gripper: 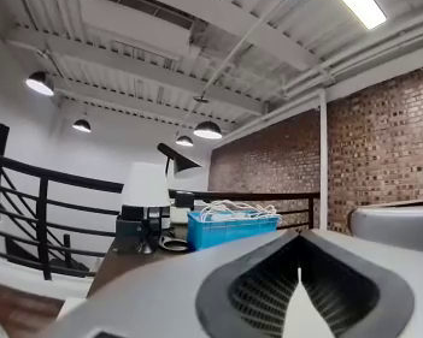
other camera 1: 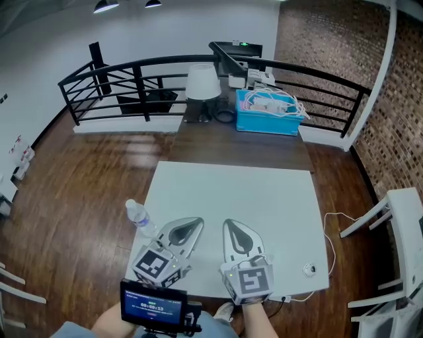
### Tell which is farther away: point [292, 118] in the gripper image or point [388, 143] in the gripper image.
point [292, 118] in the gripper image

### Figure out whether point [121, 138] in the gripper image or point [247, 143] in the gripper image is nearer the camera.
point [247, 143] in the gripper image

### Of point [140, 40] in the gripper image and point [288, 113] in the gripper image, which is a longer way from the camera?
point [288, 113] in the gripper image

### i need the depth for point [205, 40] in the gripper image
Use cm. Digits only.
219

